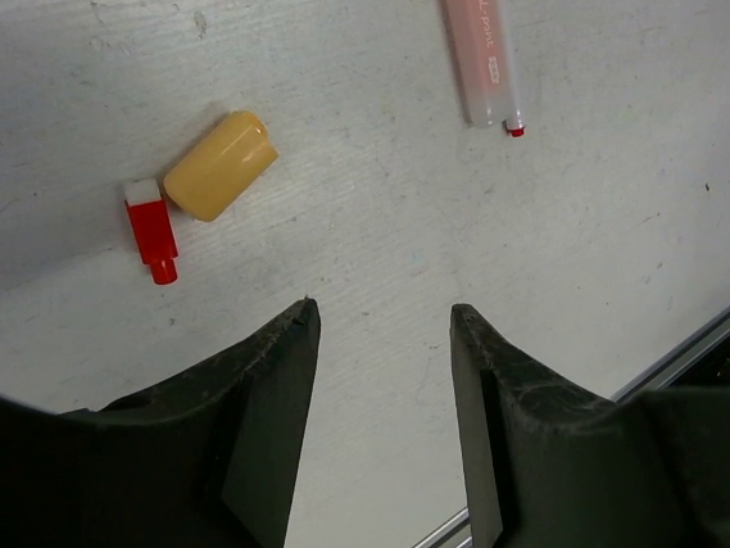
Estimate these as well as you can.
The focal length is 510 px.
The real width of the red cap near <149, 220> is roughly 13 mm.
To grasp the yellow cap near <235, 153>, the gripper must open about 23 mm.
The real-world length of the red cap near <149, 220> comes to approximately 40 mm.
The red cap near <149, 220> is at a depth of 184 mm.
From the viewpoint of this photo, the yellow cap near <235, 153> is 186 mm away.
